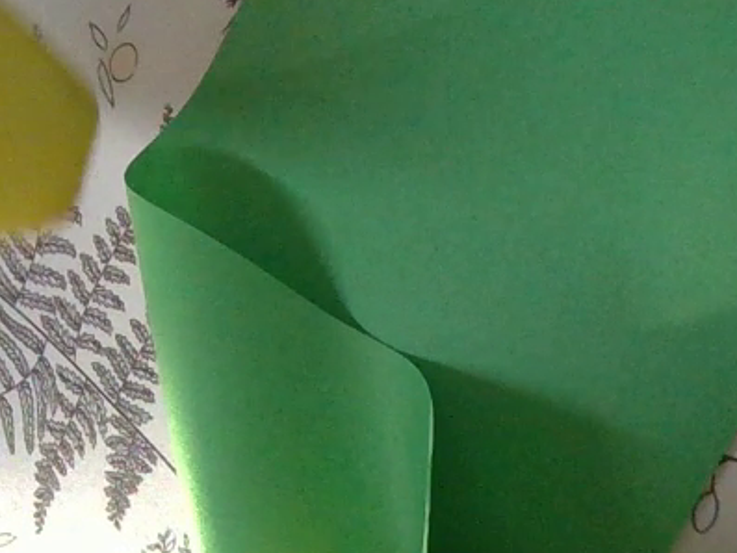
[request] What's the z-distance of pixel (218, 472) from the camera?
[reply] 11.2 centimeters
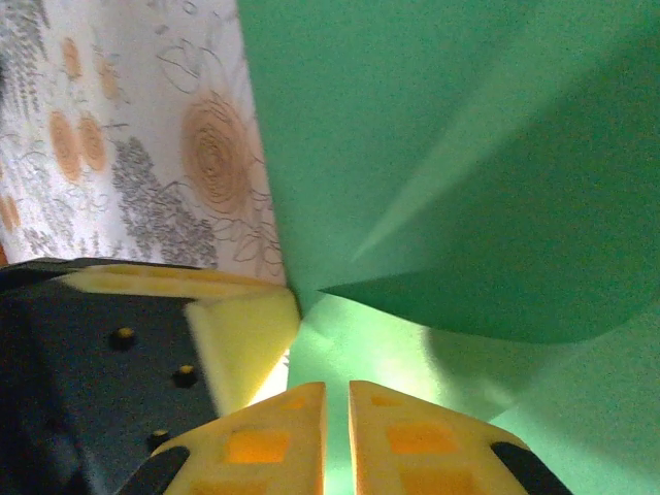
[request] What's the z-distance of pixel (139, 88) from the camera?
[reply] 16.0 centimeters
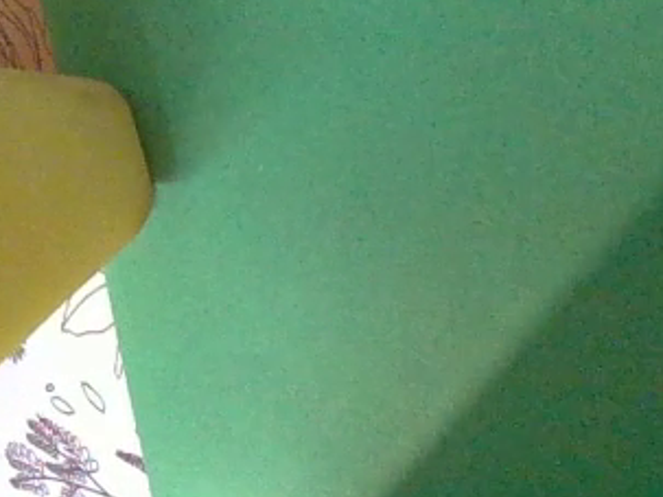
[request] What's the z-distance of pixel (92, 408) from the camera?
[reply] 12.0 centimeters
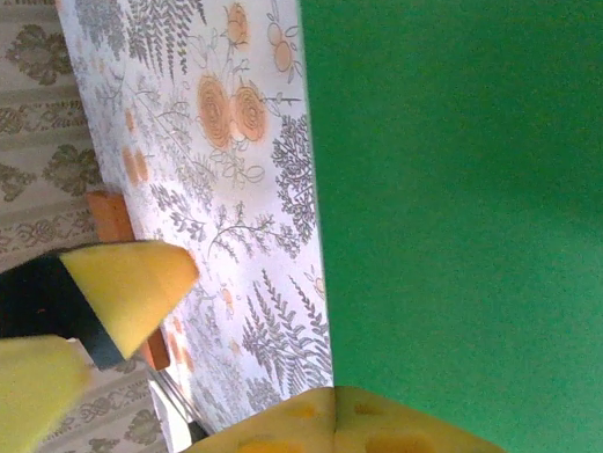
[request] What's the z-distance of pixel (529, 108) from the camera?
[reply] 10.2 centimeters
